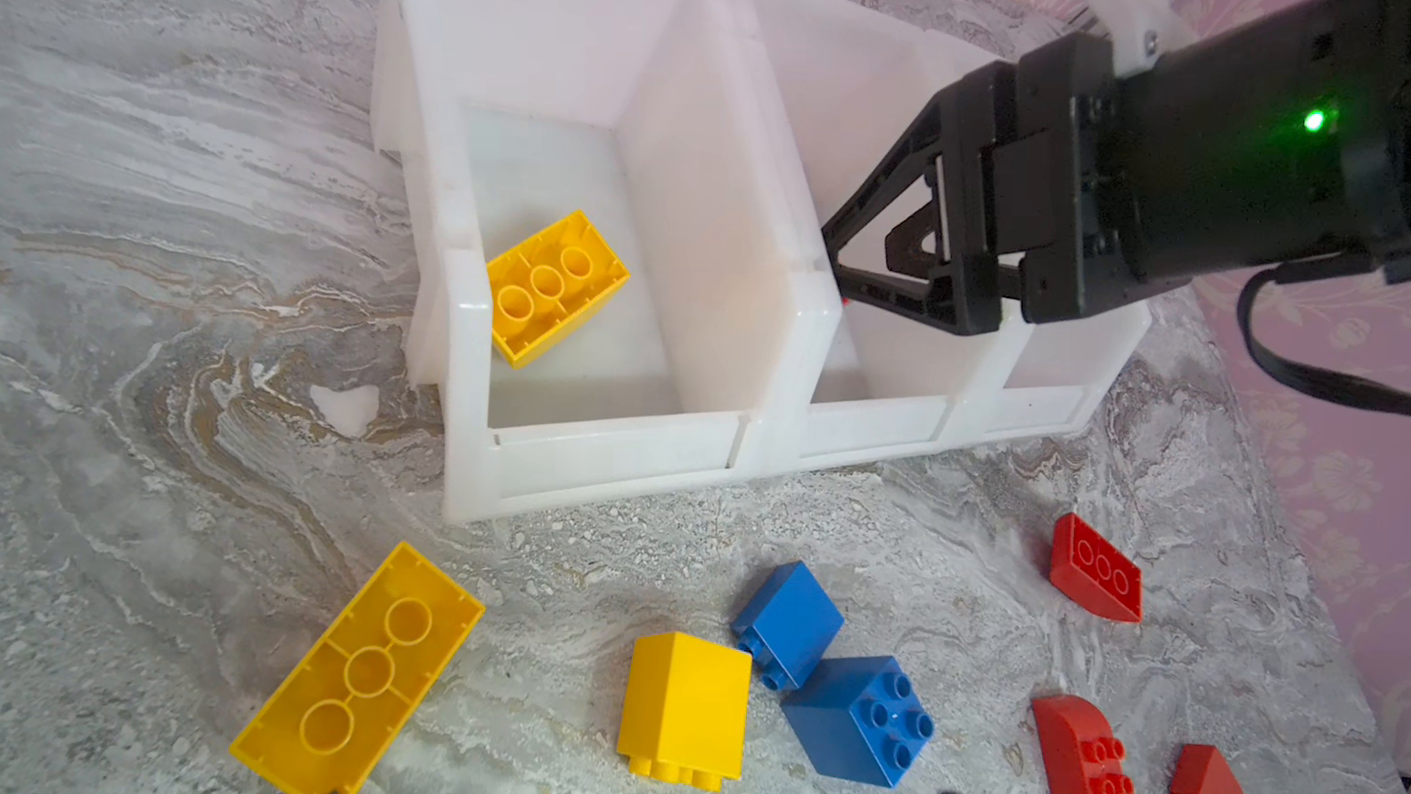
<question>If the robot exchanged the positions of the yellow lego at (317, 737) and the blue brick at (858, 719), would the blue brick at (858, 719) appear on the right or left of the yellow lego at (317, 737)?
[A] left [B] right</question>
<answer>[A] left</answer>
<question>Suppose a toss meant for the yellow brick at (685, 697) hit the yellow lego at (317, 737) instead. Did it go wide to the right or left of the target, as seen by the camera?
[A] left [B] right</question>
<answer>[A] left</answer>
